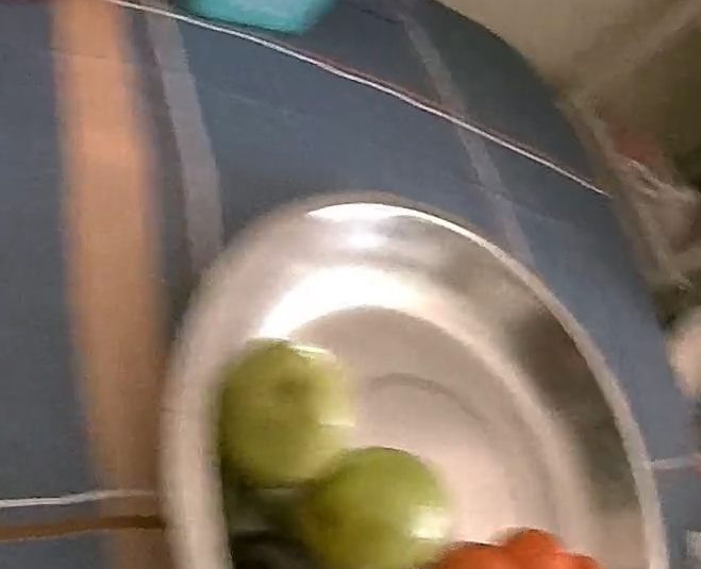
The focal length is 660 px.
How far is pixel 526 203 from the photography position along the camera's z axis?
0.407 metres

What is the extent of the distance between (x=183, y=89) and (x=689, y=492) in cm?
38.9

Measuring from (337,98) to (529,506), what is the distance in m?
0.212

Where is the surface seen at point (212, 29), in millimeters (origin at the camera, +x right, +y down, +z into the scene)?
(-58, -127, 298)

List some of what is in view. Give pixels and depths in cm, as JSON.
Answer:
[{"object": "green fruits", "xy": [286, 412], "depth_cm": 15.2}, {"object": "bowl", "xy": [393, 236], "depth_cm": 24.9}]

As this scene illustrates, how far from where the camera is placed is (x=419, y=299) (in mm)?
270

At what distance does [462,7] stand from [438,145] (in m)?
0.255

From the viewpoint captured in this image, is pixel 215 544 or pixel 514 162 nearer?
pixel 215 544

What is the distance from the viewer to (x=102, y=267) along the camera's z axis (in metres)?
0.185

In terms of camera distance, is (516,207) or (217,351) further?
(516,207)

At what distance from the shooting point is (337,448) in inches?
6.20

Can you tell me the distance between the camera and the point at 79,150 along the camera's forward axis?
0.203 meters

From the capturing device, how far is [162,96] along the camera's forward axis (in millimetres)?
243

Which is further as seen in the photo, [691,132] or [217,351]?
[691,132]

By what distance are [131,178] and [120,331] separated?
0.059 meters

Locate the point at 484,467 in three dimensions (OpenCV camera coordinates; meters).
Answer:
(0.056, 0.071, 0.255)

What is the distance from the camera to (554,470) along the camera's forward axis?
28.4 cm

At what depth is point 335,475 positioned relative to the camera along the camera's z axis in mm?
174
